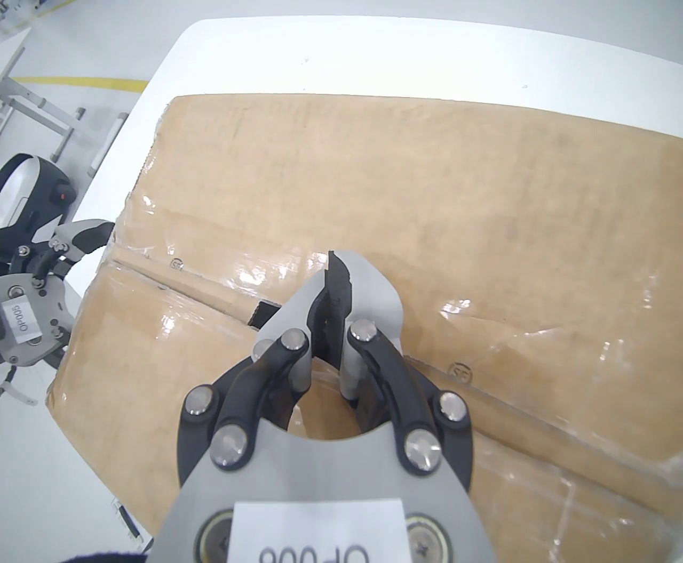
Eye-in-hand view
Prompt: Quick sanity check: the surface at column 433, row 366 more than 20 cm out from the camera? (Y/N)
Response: N

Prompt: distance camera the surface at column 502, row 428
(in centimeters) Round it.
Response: 9 cm.

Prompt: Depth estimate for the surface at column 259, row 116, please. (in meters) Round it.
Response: The surface at column 259, row 116 sits about 0.15 m away.

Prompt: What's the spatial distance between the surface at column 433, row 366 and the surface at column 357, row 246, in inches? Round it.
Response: It comes to 2 in.

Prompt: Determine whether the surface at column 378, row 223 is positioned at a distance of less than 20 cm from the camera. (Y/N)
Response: Y

